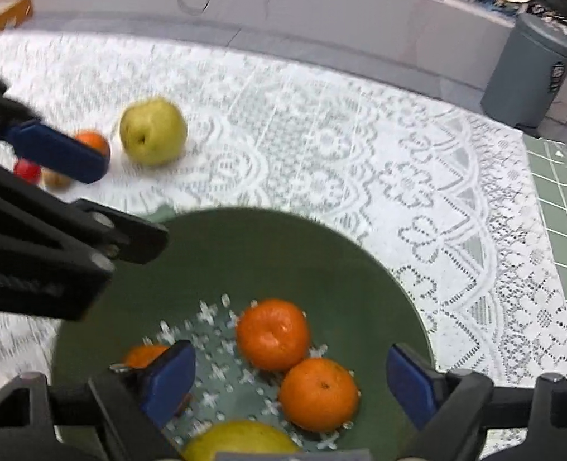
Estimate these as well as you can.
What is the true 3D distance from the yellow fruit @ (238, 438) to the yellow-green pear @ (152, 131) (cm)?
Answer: approx. 26.4cm
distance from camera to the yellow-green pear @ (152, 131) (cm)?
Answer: approx. 34.9cm
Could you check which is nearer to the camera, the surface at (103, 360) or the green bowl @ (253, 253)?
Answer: the surface at (103, 360)
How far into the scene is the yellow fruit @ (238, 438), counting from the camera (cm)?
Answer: approx. 19.3cm
